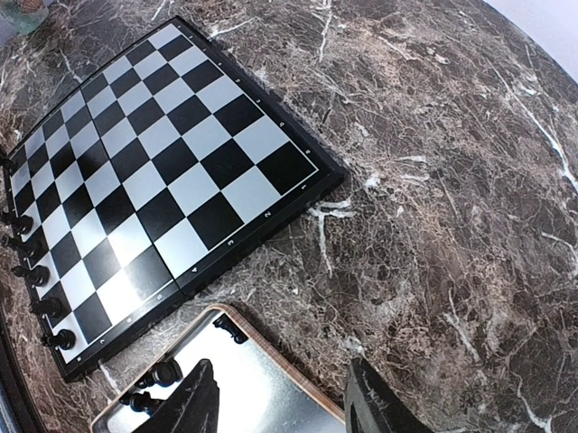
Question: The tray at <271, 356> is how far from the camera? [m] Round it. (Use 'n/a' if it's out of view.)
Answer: around 0.19 m

